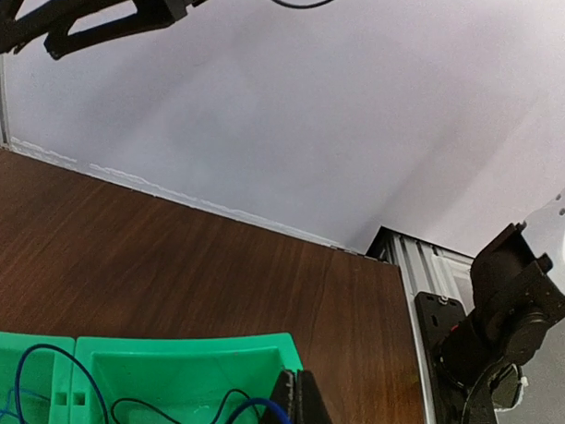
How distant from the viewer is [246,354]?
0.158m

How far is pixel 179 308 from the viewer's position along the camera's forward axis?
25.1cm

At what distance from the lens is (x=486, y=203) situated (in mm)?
387

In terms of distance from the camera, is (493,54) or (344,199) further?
(344,199)

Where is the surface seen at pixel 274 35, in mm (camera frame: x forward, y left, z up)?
(315, 10, 200)

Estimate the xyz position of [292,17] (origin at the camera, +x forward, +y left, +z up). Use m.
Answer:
(0.302, -0.009, 0.218)

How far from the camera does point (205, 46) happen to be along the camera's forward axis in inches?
12.96

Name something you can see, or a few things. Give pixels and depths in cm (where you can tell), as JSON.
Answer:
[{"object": "green bin", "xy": [174, 357], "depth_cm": 14.1}, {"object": "blue cable", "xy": [268, 403]}]

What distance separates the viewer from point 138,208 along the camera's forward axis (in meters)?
0.346

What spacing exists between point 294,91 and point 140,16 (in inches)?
8.97

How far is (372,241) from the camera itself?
0.446m

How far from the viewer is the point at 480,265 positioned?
21.8 centimetres

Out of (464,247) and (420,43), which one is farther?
(464,247)

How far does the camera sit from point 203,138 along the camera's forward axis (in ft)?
1.288

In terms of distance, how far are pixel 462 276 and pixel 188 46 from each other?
0.479 m

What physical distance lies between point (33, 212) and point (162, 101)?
0.705 ft

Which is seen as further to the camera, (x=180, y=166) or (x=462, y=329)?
(x=180, y=166)

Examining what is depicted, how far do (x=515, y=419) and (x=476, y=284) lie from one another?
0.563 feet
